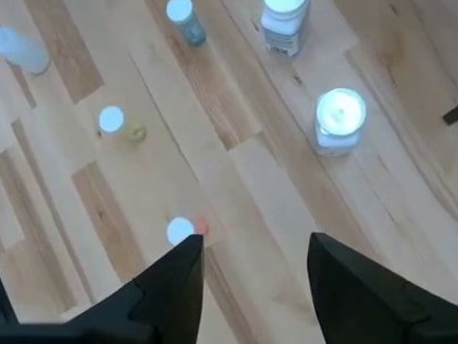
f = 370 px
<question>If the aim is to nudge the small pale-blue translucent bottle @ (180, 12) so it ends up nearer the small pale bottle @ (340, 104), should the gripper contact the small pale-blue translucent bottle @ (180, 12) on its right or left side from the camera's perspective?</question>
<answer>Left.</answer>
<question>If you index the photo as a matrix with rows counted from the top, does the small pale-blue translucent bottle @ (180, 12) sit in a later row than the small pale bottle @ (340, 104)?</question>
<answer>No.</answer>
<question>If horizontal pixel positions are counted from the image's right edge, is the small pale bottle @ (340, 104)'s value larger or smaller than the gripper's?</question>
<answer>Smaller.</answer>
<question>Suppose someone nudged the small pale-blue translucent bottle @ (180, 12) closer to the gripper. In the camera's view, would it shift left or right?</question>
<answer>Right.</answer>
